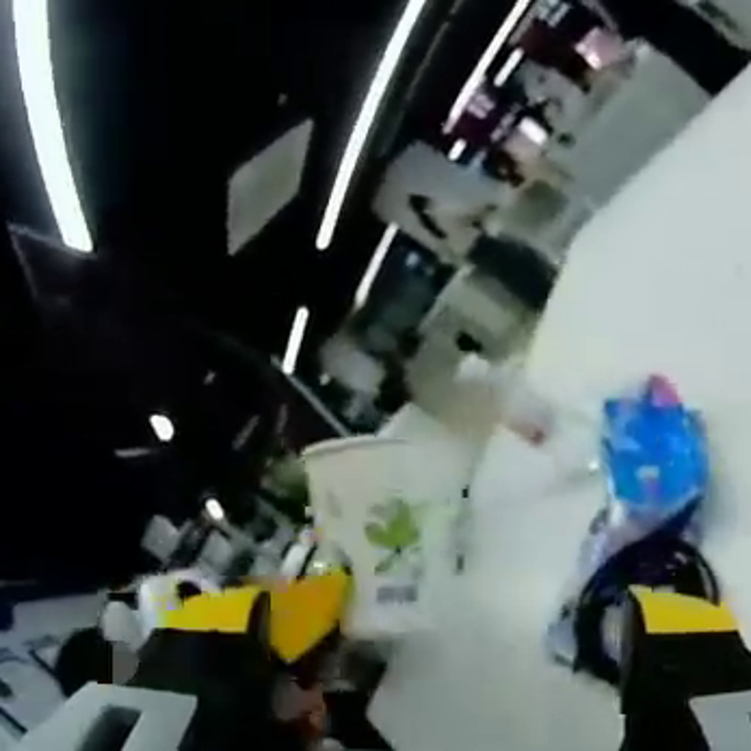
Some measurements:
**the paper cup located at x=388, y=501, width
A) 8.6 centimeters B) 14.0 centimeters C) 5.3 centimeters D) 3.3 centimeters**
C) 5.3 centimeters

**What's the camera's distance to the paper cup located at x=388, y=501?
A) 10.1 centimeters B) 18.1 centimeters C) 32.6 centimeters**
B) 18.1 centimeters

